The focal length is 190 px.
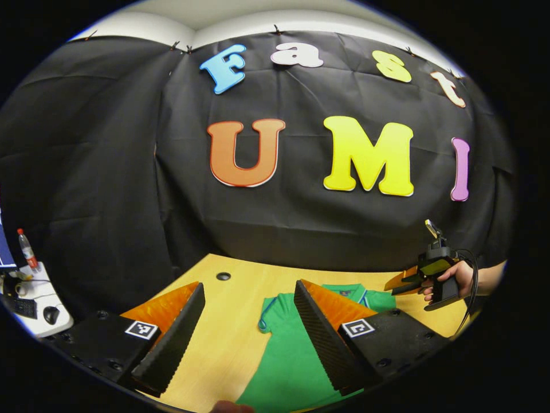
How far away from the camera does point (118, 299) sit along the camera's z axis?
19.40 inches

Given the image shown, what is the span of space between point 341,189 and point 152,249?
0.798 meters

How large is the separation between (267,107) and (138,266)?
0.906m

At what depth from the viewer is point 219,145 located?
62.0 cm

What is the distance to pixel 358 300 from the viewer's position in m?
0.434

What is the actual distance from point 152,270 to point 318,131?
0.937 m

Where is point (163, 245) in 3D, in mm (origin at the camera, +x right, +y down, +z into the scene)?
(-489, 196, 687)

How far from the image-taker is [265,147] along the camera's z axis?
60.0 cm

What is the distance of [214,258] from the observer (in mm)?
675

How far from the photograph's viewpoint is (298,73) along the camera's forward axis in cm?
53.9

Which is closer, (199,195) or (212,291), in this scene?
(212,291)

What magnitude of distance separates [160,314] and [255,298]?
44.6 centimetres

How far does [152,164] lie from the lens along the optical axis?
0.599 m

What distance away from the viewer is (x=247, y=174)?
2.050ft

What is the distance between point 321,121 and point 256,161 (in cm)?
28.0

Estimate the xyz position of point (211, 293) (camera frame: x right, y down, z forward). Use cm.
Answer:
(-17.7, 29.0, 45.4)

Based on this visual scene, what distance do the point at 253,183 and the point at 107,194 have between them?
56.1 cm

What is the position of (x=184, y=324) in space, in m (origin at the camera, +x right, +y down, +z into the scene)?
(-0.051, 0.081, 0.078)

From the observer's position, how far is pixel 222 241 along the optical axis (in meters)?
0.696

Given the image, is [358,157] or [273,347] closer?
[273,347]

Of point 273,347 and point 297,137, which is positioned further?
point 297,137
